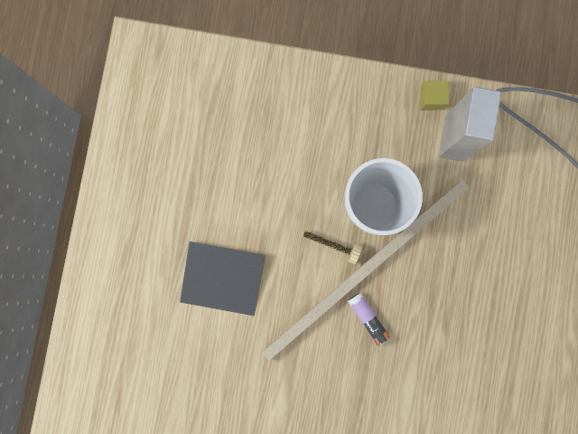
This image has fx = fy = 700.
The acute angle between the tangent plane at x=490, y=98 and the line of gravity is 90°.
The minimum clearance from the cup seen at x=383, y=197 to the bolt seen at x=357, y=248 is 1.5 centimetres.
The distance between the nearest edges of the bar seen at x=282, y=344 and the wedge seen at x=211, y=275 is 3.0 centimetres.
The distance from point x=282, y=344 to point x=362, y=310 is 8.0 centimetres.
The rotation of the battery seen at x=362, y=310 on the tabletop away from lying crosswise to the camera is 56°.
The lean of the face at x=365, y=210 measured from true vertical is 90°.
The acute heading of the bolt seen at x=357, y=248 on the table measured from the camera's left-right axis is 22°.
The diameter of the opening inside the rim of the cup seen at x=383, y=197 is 5.9 centimetres.
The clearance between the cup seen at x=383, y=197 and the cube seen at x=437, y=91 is 7.5 centimetres.
